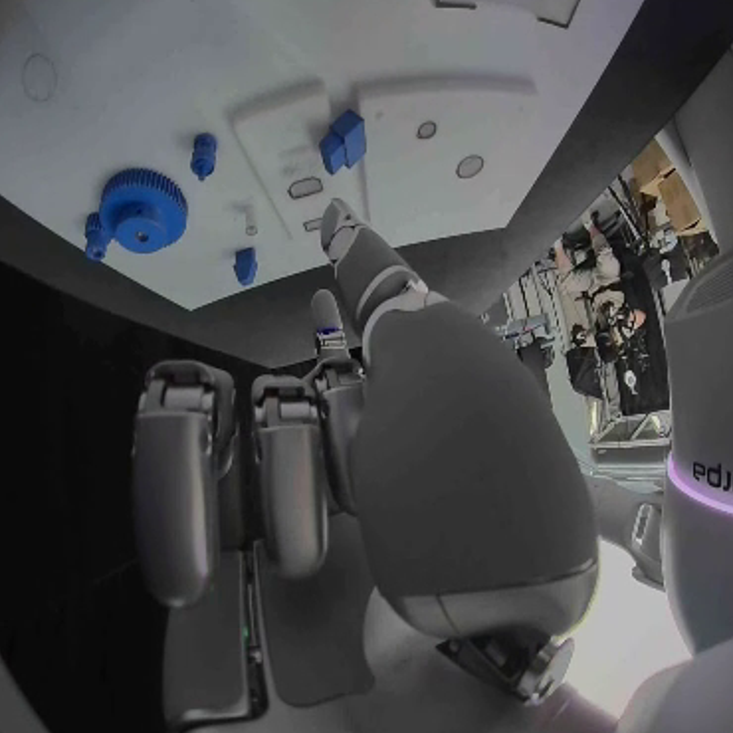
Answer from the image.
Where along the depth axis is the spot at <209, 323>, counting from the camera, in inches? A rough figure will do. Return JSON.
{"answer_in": 13}

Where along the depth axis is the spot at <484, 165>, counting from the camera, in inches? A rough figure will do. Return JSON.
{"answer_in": 7}

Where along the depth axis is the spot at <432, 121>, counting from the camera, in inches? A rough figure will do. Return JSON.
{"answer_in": 5}

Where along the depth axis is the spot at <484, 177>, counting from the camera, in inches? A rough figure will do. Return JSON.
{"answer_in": 7}

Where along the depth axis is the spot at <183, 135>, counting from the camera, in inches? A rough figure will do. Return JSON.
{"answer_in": 4}

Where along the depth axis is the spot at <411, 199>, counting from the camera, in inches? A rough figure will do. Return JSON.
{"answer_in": 8}

